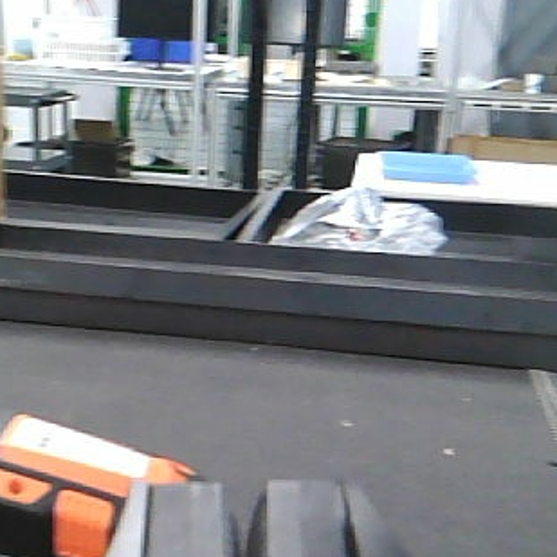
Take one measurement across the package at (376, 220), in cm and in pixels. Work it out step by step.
True size ≈ 27.1 cm
Opposite edges: (298, 214), (442, 226)
Size in pixels = √((442 − 298)² + (226 − 214)²) = 144 px
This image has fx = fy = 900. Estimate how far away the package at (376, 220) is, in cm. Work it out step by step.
Depth = focal length × true size / size in pixels = 900 × 27.1 / 144 = 169.4 cm
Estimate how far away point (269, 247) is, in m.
1.207
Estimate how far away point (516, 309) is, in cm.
92.3
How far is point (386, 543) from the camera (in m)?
0.102
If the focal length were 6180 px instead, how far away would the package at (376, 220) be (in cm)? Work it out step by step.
Depth = focal length × true size / size in pixels = 6180 × 27.1 / 144 = 1163.0 cm
